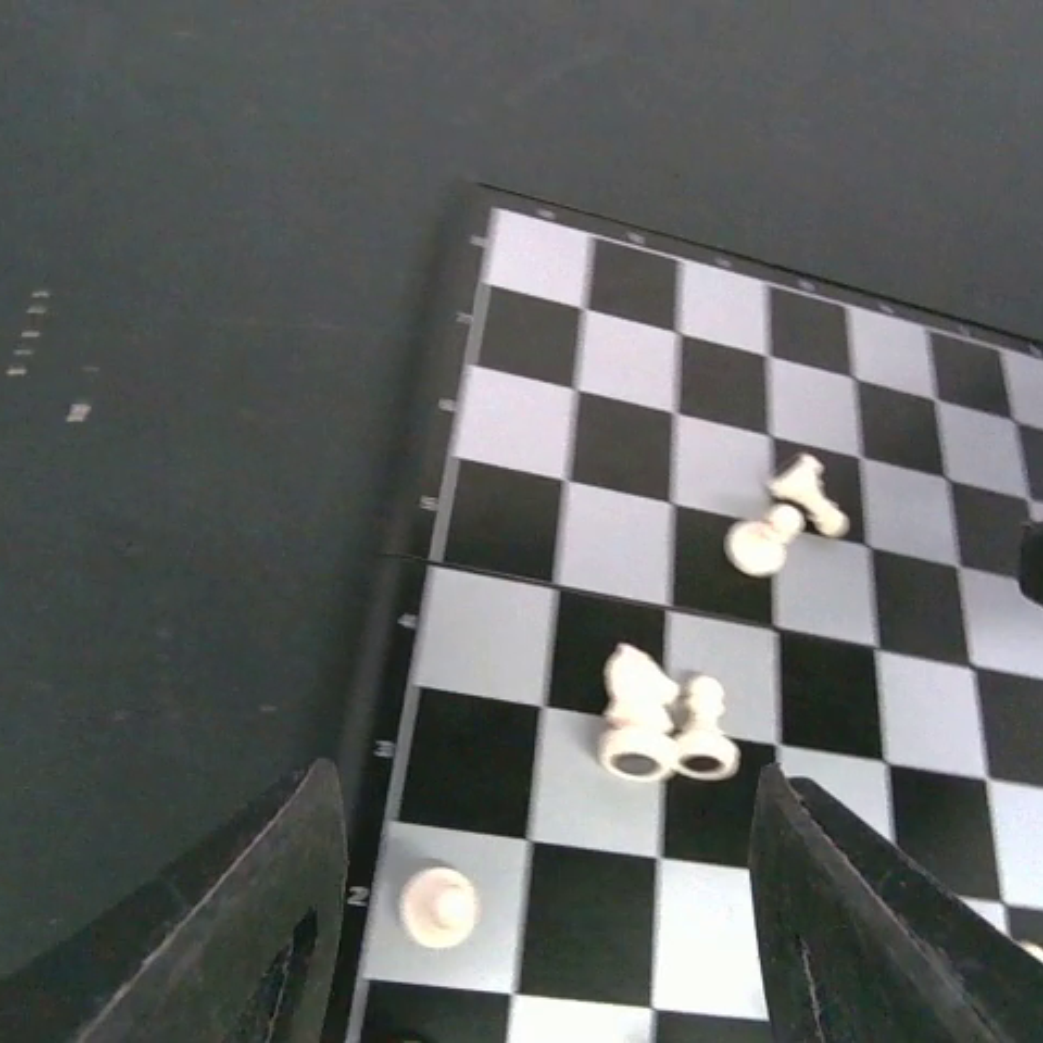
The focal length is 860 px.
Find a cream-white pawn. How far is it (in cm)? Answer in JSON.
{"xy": [440, 907], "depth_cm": 17.9}
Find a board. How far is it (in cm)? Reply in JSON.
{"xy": [622, 379], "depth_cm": 26.0}
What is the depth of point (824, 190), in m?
0.350
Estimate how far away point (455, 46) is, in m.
0.331
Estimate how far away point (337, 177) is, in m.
0.287
